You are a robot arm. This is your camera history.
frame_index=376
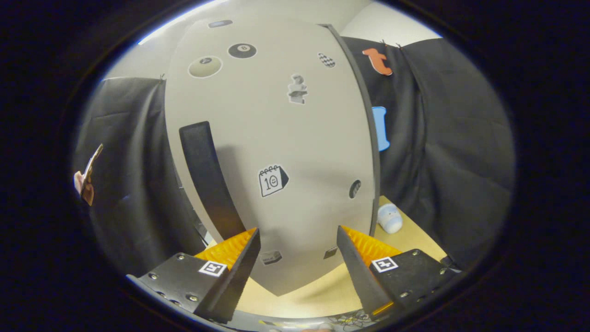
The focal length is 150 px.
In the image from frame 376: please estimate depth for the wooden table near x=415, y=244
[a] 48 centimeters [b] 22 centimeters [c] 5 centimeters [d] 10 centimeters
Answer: a
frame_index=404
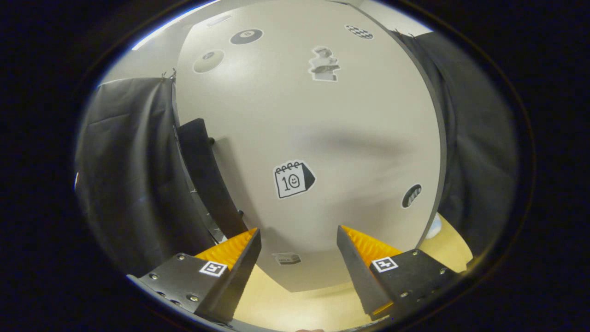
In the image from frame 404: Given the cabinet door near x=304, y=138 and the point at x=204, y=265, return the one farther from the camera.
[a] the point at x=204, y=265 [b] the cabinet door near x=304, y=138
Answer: b
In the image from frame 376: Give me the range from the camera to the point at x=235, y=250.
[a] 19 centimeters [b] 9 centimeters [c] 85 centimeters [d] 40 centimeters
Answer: b
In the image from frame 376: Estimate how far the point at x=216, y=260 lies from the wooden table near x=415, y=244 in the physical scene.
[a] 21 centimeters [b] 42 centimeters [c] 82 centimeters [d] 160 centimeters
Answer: c
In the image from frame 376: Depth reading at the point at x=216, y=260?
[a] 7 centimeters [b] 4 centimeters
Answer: a
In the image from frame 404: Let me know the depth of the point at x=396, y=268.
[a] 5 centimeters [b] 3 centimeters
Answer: a
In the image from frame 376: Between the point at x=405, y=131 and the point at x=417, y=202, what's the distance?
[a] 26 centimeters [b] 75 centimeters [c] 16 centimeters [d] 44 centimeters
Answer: b
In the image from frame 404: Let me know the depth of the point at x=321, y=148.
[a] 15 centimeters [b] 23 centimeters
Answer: a
